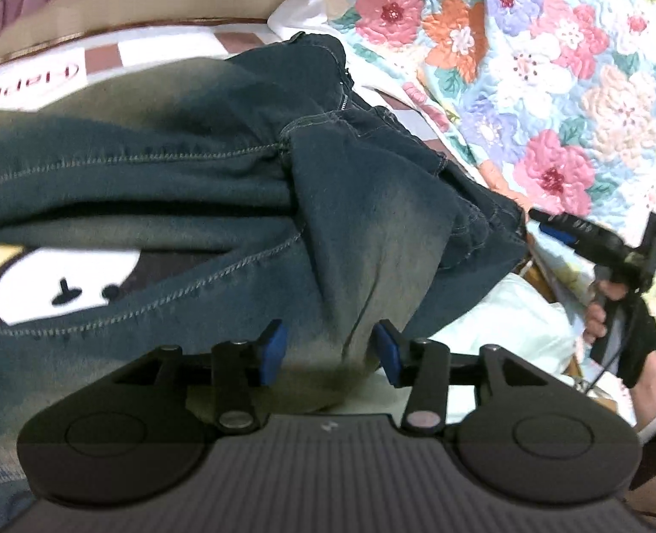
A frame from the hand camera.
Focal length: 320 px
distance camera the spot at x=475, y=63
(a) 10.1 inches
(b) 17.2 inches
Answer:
b
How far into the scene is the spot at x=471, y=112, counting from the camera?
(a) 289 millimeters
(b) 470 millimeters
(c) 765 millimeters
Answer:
b
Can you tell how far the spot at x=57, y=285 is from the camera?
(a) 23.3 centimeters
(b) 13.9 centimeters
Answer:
b
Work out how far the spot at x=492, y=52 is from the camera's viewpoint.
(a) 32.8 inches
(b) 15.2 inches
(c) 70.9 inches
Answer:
b
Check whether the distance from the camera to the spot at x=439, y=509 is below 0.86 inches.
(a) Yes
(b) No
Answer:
b
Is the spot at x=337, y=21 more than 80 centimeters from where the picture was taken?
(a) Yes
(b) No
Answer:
b
